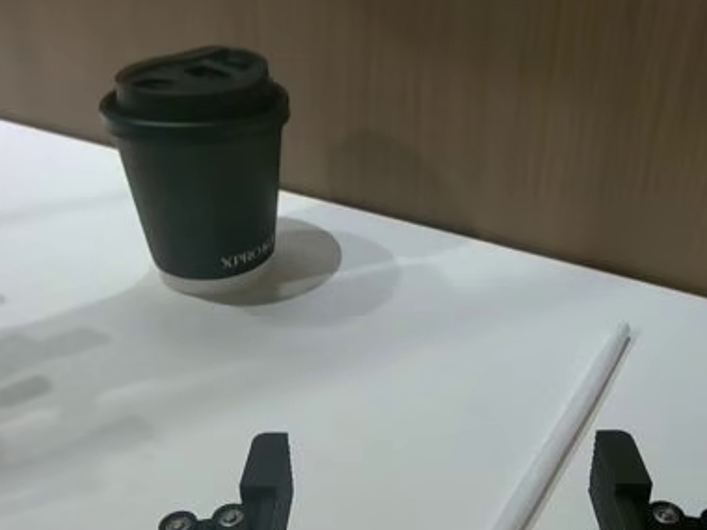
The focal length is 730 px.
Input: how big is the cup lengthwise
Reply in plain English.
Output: About 113 mm, I think.
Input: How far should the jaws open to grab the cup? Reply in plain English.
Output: Just about 76 mm.
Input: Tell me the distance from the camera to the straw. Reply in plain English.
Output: About 302 mm.
